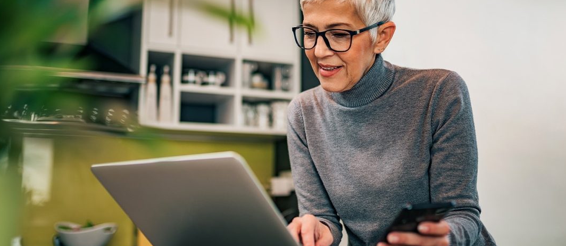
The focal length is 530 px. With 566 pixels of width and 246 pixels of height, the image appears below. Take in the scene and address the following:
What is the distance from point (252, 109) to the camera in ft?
11.0

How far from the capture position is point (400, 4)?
2403 mm

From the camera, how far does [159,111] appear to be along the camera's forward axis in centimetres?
308

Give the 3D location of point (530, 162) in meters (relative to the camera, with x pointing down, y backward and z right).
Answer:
(0.18, -2.42, 1.13)

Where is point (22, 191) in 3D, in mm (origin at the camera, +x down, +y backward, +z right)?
(38, -296, -144)

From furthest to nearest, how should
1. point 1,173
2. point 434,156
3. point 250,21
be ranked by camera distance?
point 434,156, point 250,21, point 1,173

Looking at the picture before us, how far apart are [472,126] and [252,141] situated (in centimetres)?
254

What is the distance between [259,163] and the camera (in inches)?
141

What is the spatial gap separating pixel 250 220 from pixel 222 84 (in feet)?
9.08

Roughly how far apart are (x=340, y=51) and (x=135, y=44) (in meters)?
2.33

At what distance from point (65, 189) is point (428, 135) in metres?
2.49

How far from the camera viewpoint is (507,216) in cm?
243

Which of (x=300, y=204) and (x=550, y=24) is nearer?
(x=300, y=204)

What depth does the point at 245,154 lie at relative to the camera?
352 cm

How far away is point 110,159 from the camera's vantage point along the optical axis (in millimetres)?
2794

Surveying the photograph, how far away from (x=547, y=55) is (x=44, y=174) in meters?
2.65

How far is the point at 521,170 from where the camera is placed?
243 centimetres

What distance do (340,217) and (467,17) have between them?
1.51m

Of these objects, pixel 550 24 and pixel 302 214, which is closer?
pixel 302 214

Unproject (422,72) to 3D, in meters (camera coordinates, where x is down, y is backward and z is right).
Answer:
(-0.12, -1.23, 0.32)

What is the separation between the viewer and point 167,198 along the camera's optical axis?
0.73 m

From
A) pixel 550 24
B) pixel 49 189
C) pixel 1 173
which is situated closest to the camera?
pixel 1 173

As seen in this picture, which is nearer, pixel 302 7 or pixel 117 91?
pixel 302 7
